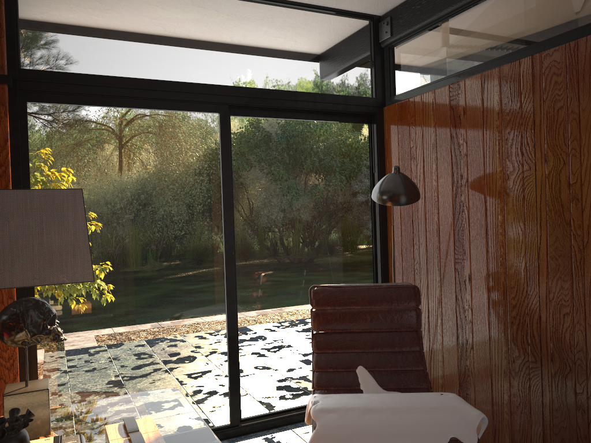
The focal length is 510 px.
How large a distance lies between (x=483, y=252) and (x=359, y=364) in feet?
2.85

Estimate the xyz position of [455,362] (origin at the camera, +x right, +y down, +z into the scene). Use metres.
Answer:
(0.90, 0.80, 2.89)

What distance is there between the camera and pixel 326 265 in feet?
10.8

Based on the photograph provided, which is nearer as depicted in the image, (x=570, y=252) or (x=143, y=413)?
(x=143, y=413)

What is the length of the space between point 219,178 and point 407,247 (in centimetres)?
125

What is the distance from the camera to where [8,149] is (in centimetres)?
241

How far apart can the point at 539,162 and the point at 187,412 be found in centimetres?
185

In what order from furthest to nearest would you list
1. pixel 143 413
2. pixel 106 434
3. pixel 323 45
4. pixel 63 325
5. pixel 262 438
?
pixel 323 45 → pixel 262 438 → pixel 63 325 → pixel 143 413 → pixel 106 434

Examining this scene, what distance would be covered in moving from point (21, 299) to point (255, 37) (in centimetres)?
209

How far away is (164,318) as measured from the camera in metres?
2.80

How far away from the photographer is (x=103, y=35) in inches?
105

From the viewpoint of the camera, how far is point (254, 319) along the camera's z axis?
3073 millimetres

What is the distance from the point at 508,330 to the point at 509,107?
1096mm

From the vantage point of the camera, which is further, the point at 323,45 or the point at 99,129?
the point at 323,45

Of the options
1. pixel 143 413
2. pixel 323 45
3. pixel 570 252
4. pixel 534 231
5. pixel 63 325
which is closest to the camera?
pixel 143 413

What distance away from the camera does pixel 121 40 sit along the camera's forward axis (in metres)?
2.71

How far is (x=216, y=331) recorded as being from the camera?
9.59 ft

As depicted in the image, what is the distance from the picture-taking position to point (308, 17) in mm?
3193

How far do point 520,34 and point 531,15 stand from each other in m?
0.09

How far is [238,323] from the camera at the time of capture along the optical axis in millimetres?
3029

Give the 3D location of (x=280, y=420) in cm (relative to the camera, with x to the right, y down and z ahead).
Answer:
(-9, 120, 307)

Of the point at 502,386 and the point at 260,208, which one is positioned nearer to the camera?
the point at 502,386

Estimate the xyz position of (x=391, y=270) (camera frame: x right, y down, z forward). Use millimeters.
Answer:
(635, 328, 3405)
